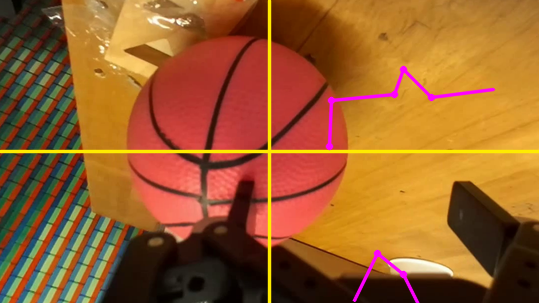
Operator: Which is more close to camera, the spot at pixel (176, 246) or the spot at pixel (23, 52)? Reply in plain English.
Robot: The spot at pixel (176, 246) is closest.
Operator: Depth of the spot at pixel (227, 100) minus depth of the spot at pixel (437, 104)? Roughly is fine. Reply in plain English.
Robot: Close to -0.07 meters.
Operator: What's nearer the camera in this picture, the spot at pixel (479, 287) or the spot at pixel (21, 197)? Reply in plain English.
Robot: The spot at pixel (479, 287), by the look of it.
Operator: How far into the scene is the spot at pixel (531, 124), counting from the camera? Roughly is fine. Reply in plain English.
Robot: Around 0.22 meters.
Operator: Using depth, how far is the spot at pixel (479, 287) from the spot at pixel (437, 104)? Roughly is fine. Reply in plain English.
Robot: 0.16 meters or so.
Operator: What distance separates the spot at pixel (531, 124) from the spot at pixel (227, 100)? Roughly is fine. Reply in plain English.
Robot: About 0.19 meters apart.
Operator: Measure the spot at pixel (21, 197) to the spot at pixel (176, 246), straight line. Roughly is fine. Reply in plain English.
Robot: The distance is about 1.03 meters.
